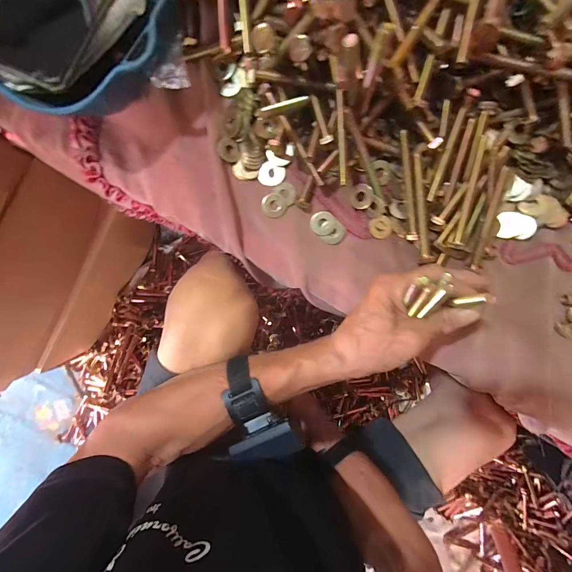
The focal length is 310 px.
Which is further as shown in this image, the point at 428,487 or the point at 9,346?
the point at 9,346

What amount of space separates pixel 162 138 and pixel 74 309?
0.485 meters

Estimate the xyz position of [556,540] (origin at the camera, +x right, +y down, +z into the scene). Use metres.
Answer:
(0.613, 0.576, 0.711)

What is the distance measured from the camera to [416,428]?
1.659ft

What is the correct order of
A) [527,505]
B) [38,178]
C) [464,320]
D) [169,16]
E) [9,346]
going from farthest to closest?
[527,505] > [9,346] > [38,178] > [169,16] > [464,320]

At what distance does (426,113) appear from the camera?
29.9cm

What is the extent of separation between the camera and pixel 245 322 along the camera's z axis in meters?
0.335

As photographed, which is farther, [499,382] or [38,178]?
[38,178]

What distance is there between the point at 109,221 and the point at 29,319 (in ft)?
0.724

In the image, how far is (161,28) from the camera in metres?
0.301

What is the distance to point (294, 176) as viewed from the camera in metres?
0.328

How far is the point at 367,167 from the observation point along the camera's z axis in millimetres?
300

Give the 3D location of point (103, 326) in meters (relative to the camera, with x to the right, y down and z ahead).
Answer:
(-0.437, 0.097, 0.752)

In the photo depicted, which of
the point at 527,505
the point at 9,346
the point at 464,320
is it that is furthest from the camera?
the point at 527,505

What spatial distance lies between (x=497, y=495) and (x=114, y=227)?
1.073 metres

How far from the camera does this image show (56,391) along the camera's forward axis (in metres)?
0.830

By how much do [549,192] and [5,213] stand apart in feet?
2.132

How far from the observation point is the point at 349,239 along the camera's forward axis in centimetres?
33.1

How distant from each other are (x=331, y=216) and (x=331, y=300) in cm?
9.1

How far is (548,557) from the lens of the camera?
0.721m

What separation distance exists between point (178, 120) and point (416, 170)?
0.242 m

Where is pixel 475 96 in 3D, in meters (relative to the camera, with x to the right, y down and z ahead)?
(0.174, -0.174, 0.289)
